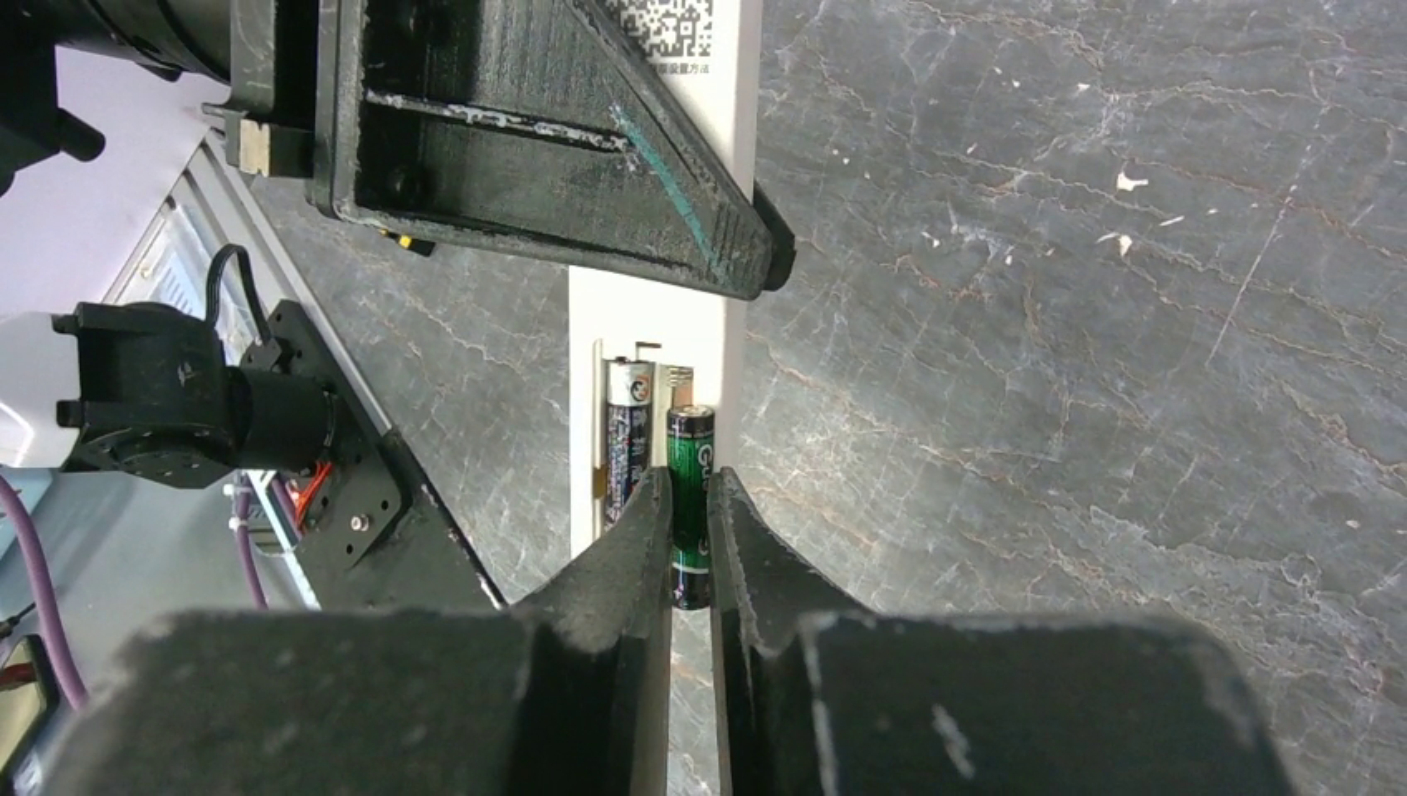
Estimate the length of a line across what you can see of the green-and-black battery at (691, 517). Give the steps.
Physical span ≈ 4.2 cm
Edge pixels: (691, 405), (691, 609)
Span in pixels = 609 - 405 = 204 px
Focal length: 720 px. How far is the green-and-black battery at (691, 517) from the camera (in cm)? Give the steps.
Distance = focal length × physical span / span in pixels = 720 × 4.2 / 204 = 14.8 cm
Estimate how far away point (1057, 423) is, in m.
0.282
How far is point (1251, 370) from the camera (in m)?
0.256
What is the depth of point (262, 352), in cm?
50.3
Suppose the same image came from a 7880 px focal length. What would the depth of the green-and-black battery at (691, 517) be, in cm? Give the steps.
Distance = focal length × physical span / span in pixels = 7880 × 4.2 / 204 = 162.2 cm
